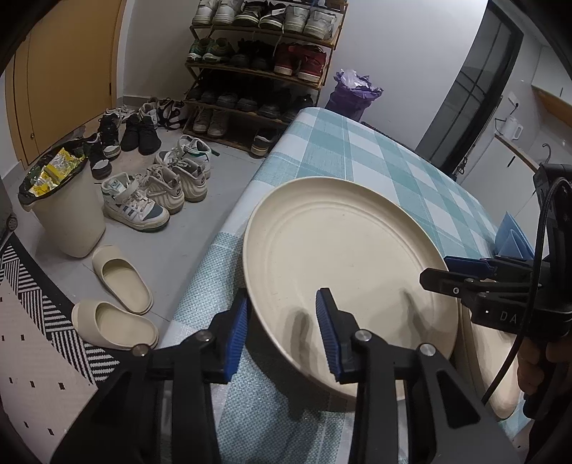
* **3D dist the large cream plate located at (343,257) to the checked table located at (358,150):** 26.1 cm
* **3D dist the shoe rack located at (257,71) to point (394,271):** 94.5 cm
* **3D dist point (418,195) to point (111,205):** 81.8 cm
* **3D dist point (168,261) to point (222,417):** 58.6 cm
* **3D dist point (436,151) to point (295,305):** 211.4 cm
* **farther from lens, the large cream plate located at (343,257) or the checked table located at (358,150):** The checked table
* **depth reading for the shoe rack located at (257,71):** 73.5 cm
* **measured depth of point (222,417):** 8.3 cm
